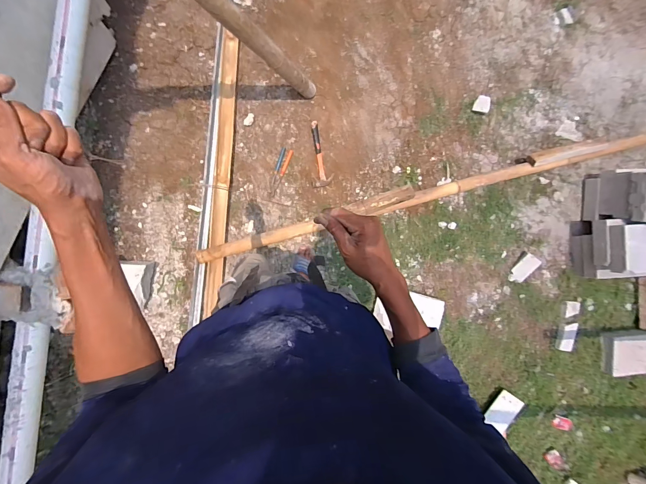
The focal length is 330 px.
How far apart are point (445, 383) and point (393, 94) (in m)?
1.352

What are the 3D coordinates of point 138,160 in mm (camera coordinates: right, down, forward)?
(-752, -331, 1357)

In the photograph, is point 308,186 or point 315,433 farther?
point 308,186

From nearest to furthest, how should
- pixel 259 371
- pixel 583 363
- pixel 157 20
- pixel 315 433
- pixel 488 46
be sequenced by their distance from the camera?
pixel 315 433, pixel 259 371, pixel 157 20, pixel 488 46, pixel 583 363

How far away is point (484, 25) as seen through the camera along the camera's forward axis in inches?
57.79

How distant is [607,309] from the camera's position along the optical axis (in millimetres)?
1675

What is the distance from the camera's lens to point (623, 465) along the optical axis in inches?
68.74

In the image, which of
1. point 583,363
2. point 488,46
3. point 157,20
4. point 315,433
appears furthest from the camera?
point 583,363

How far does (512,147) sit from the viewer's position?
5.129ft

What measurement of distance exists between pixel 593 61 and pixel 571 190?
594 mm

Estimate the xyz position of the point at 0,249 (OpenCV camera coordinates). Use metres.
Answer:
(-0.980, 0.022, 1.012)

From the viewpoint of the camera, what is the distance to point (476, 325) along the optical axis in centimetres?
157.6

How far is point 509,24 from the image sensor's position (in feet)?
4.825

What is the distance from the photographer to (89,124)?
1323 millimetres

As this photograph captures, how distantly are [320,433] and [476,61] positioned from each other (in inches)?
67.17

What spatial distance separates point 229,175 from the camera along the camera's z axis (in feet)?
4.607

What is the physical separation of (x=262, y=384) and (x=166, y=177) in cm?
130.0

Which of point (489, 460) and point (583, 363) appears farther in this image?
point (583, 363)

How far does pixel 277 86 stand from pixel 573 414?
2.161m

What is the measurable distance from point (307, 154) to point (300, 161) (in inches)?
1.65

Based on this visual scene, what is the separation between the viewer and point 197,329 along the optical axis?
48.6 cm

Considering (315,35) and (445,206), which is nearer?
(315,35)

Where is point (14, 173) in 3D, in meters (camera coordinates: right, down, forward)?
(-0.290, -0.064, 0.313)
